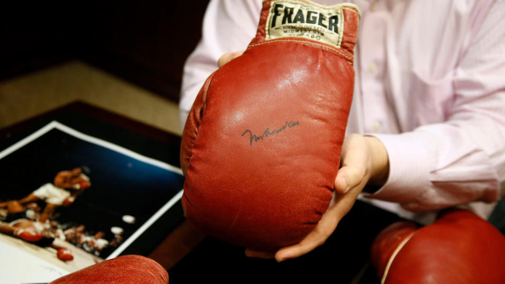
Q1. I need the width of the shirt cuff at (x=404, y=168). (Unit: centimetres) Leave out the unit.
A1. 8.4

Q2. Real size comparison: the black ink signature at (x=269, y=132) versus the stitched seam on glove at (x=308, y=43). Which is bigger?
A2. stitched seam on glove

